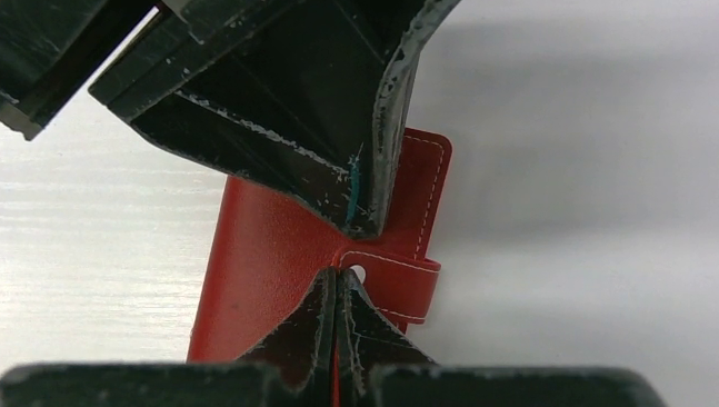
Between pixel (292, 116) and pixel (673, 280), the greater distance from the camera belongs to pixel (673, 280).
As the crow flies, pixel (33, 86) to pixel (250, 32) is 4.0cm.
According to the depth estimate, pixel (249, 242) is 16.7cm from the camera.
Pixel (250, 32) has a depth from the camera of 7.3cm.
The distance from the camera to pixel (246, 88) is 10.2cm.
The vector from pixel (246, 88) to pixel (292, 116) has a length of 1.3cm.
